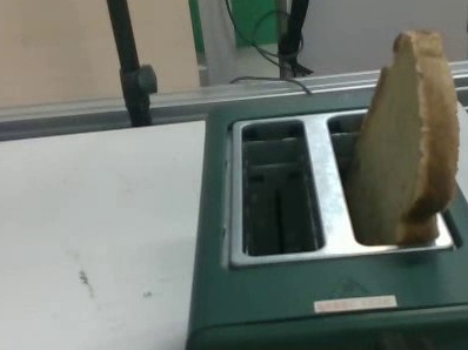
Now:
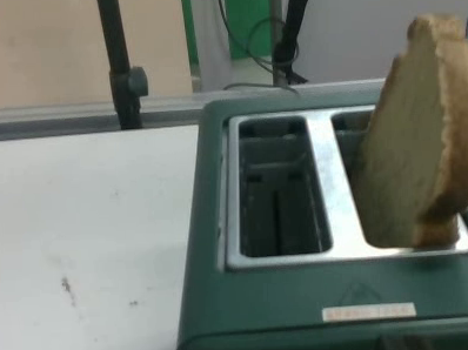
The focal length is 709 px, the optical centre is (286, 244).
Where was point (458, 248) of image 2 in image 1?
[437, 244]
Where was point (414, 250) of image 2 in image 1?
[398, 247]
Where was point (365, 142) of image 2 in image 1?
[358, 144]
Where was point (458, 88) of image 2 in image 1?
[435, 101]
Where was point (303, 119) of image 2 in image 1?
[302, 123]
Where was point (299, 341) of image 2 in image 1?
[294, 330]
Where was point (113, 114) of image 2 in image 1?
[124, 110]
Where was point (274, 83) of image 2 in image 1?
[280, 76]
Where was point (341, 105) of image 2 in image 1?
[337, 108]
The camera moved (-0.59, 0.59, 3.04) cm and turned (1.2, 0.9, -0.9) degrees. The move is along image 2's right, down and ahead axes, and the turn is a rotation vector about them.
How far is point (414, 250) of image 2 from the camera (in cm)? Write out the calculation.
In image 1: (398, 247)
Lens distortion: small
Corrected for the turn = (398, 247) rotated by (-1.2, -0.9, 0.9) degrees = (386, 263)
Shift in x = 386 - 414 = -28 px
Pixels from centre = 386 - 286 = 100 px
Depth = (focal length * move right - pixels from centre * move ahead) / shift = (709 * (-0.59) - 100 * 3.04) / (-28) = (-418.31 - 304) / (-28) = -722.31 / (-28) = 25.8 cm
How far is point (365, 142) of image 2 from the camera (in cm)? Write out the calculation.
In image 1: (358, 144)
Lens distortion: small
Corrected for the turn = (358, 144) rotated by (-1.2, -0.9, 0.9) degrees = (348, 160)
Shift in y = 160 - 142 = 18 px
Pixels from centre = 160 - 244 = -84 px
Depth = (focal length * move down - pixels from centre * move ahead) / shift = (709 * 0.59 - (-84) * 3.04) / 18 = (418.31 - (-255.36)) / 18 = 673.67 / 18 = 37.4 cm
